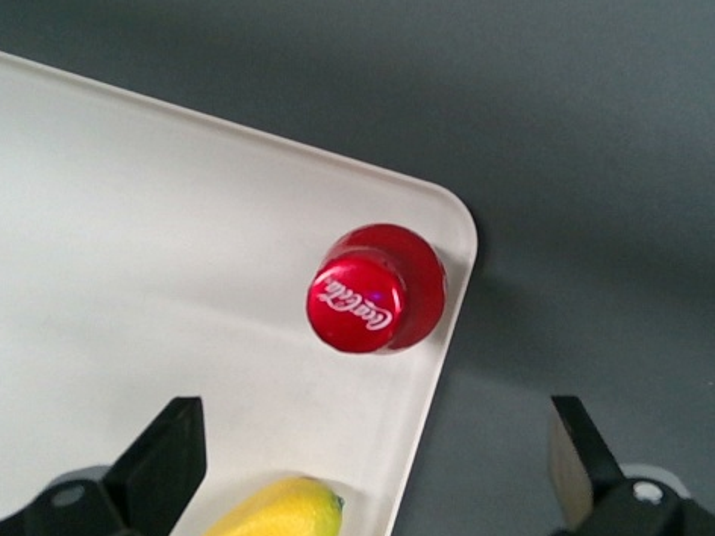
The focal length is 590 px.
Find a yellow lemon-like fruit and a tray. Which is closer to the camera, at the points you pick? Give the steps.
Yellow lemon-like fruit: at (284, 527), depth ~ 28.9 cm
Tray: at (121, 244), depth ~ 34.8 cm
Depths: 28.9 < 34.8
Closer: yellow lemon-like fruit
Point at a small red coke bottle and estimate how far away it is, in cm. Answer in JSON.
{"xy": [377, 289], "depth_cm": 18.9}
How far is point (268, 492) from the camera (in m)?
0.314
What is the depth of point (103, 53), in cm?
35.9
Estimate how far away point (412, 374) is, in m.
0.336
